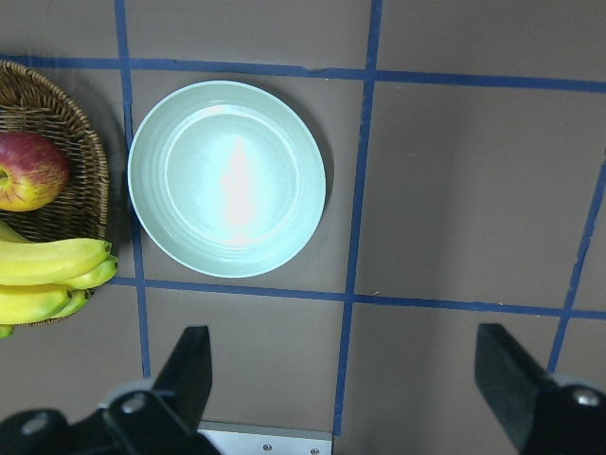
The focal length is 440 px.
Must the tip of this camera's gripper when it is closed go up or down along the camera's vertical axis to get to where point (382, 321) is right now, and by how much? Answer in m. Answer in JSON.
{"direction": "down", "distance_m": 0.070}

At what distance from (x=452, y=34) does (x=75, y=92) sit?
0.368 meters

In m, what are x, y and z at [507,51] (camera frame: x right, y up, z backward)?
(0.181, 0.160, -0.406)

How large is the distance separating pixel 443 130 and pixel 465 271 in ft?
0.504

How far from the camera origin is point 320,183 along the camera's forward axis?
1.418 feet

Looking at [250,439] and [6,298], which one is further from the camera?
[250,439]

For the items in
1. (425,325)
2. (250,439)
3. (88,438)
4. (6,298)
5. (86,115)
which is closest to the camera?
(88,438)

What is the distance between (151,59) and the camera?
0.427 m

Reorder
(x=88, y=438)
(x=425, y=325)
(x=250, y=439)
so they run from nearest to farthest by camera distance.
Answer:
(x=88, y=438), (x=425, y=325), (x=250, y=439)

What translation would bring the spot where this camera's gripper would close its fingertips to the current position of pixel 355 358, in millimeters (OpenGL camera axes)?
(41, -117, -360)

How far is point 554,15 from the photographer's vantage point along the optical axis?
1.294ft

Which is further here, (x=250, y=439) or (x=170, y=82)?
(x=250, y=439)

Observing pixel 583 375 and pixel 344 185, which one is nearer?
pixel 344 185

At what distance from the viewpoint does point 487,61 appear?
1.342 ft

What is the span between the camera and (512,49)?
1.329ft

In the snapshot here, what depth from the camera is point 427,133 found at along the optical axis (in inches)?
17.03

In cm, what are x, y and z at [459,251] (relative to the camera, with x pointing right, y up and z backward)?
(15.8, -2.7, -47.0)

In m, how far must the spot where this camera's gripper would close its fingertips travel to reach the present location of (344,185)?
0.306

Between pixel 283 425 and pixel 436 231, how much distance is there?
30.9 centimetres

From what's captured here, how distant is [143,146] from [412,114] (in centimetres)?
26.3

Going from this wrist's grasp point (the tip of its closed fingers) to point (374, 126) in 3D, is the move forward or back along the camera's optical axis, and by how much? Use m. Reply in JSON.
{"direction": "forward", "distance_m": 0.275}

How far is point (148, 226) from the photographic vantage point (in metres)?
0.454

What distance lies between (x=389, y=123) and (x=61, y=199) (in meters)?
0.351

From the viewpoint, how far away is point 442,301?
1.607 feet

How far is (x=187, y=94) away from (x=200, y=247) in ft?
0.518

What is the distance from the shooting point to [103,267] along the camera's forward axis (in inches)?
16.59

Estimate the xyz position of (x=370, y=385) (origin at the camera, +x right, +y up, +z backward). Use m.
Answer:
(0.072, -0.190, -0.530)
